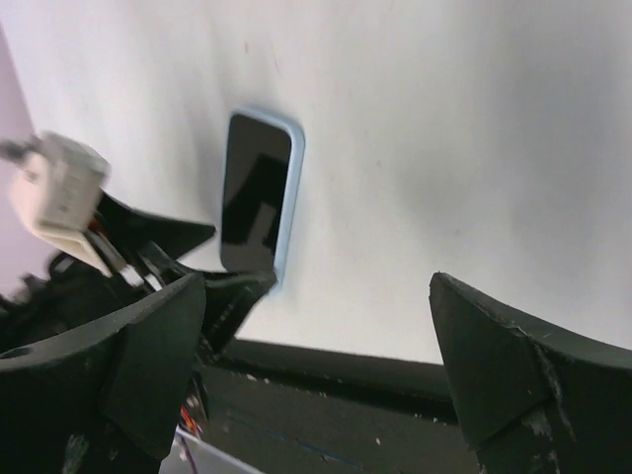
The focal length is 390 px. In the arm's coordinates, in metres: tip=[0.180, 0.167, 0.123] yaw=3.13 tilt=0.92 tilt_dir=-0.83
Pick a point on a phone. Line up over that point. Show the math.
Phone: pixel (267, 142)
Spot straight below the gripper: (443, 230)
Gap right in the image ~ -0.142 m
Gap up in the image ~ 0.049 m
Image right, in the arm's axes = (cos(yaw), sin(yaw)) = (cos(3.13), sin(3.13)) = (-1.000, 0.012)
Image up, in the arm's axes = (-sin(yaw), cos(yaw)) = (-0.012, -1.000)
Move = gap right * image right + gap up * image up = -0.142 * (-1.000, 0.012) + 0.049 * (-0.012, -1.000) = (0.141, -0.051) m
New position = tip + move = (0.180, 0.167) + (0.141, -0.051) = (0.321, 0.116) m
Distance to move = sqrt(0.141**2 + (-0.051)**2) = 0.150 m
Lined up to begin with (within 0.02 m)? 0.150 >= 0.02, so no
